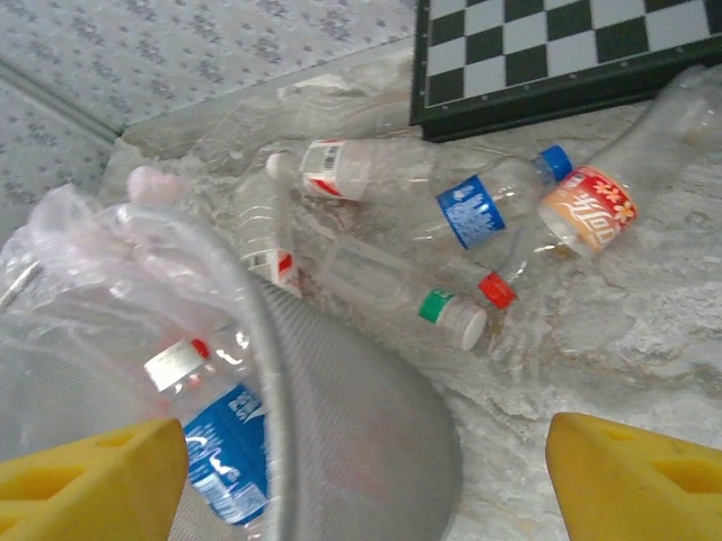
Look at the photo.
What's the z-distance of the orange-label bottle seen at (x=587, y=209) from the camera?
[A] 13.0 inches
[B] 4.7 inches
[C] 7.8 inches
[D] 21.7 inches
A
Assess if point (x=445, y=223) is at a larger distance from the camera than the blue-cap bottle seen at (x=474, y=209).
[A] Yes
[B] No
A
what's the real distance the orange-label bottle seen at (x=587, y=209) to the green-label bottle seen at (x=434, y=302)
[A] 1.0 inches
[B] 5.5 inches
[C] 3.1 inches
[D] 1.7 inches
B
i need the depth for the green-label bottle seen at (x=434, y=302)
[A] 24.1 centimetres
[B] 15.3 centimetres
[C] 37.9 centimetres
C
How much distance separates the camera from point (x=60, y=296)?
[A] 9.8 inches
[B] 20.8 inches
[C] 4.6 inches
A
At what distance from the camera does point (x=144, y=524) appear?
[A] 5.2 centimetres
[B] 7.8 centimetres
B
